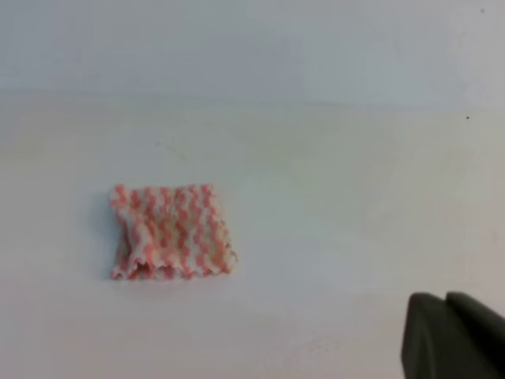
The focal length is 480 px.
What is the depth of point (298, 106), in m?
0.602
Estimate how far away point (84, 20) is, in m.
0.552
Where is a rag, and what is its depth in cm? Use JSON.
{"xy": [171, 232], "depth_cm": 40.2}
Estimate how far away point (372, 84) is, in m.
0.595
